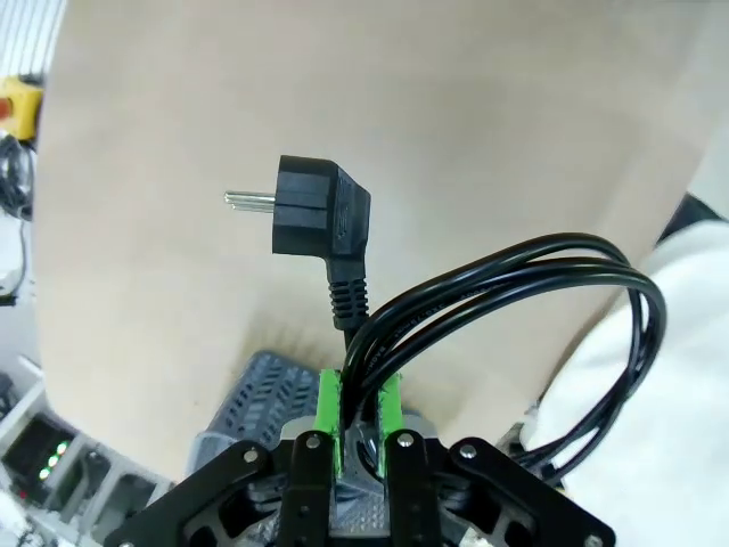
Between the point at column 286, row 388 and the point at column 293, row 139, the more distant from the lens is the point at column 286, row 388.
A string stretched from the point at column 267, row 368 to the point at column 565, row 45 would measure 38.0 centimetres.
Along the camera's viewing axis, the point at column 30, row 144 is 42.9 centimetres out.
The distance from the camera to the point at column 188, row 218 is 34.0 centimetres.
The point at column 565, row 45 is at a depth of 25.0 centimetres.
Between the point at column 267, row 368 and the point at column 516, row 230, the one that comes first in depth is the point at column 516, row 230.
